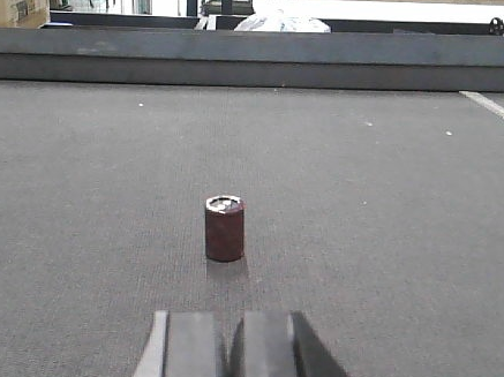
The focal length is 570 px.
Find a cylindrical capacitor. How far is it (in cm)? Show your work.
Pixel: (223, 228)
Edges: (224, 195), (224, 262)
Span in the image = 262 - 195 = 67 px
Actual span ≈ 5.1 cm
Depth = focal length * actual span / span in the image = 570 * 5.1 / 67 = 43.4 cm
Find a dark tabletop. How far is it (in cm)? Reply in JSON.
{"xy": [32, 231], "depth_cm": 46.6}
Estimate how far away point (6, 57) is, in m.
0.909
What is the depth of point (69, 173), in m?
0.581
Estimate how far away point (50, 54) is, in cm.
90.8
